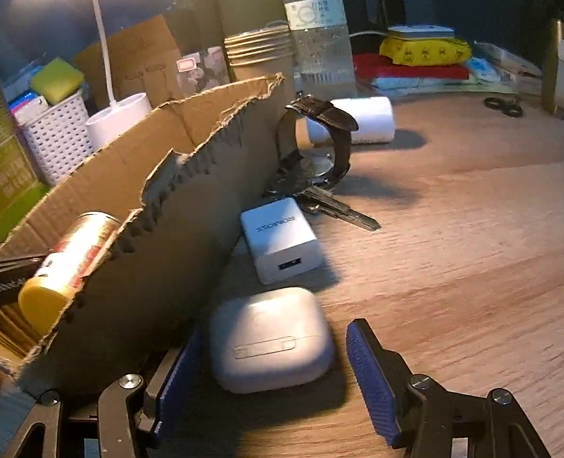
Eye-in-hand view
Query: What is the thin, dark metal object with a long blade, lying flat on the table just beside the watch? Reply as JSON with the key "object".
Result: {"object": "key"}
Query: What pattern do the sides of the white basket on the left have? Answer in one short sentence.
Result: The basket's sides are covered in rows of small holes.
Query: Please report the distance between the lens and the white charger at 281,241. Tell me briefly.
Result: Around 5.9 in.
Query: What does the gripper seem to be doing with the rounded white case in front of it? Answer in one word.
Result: Grasping
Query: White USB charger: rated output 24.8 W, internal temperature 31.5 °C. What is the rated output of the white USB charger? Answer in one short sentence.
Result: The charger's rated output is 24.8 W.
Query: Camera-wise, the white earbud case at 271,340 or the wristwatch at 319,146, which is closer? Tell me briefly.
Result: Looks like the white earbud case.
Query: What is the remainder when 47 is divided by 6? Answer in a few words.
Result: The remainder is 5
